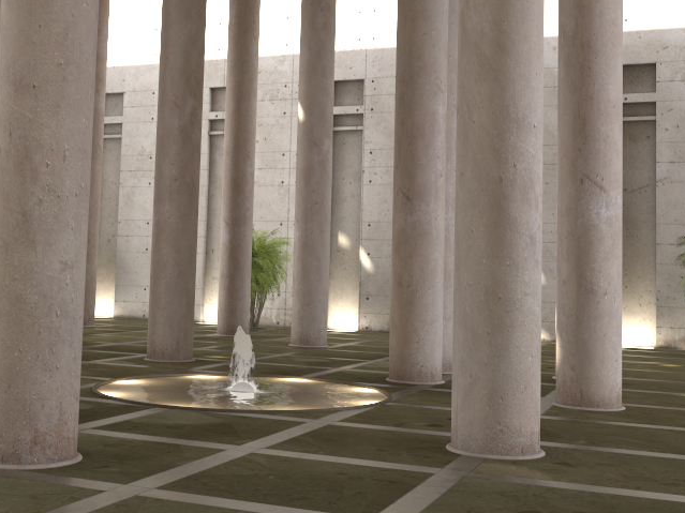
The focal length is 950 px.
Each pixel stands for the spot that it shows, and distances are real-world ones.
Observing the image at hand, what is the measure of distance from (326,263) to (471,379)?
12.4 metres

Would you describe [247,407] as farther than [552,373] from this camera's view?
No

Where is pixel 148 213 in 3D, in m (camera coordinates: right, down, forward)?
(-6.22, -1.37, 30.13)

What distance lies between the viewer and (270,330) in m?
26.4

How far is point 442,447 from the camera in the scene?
9011 mm

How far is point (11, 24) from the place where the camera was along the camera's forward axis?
24.2 ft

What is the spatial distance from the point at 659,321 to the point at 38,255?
20.5 metres

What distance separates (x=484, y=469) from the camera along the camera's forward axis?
803cm

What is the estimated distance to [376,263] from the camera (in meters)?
27.5

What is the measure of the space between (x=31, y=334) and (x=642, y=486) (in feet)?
16.0

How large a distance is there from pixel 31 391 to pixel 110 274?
24.0 meters

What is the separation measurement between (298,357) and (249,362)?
555 centimetres

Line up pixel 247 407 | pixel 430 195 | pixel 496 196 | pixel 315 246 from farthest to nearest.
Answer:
1. pixel 315 246
2. pixel 430 195
3. pixel 247 407
4. pixel 496 196

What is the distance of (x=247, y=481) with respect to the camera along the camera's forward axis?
23.6 ft

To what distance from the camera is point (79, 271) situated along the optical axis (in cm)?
761

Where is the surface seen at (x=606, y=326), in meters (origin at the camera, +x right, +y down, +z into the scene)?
(3.27, 0.86, 12.12)

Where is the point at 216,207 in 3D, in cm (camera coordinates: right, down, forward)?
(-396, -154, 2952)

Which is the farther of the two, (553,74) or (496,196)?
(553,74)

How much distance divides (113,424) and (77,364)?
2.02 metres

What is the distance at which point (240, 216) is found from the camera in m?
23.4

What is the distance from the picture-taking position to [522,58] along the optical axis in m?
8.66

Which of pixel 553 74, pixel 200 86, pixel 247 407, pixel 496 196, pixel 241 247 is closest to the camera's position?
pixel 496 196
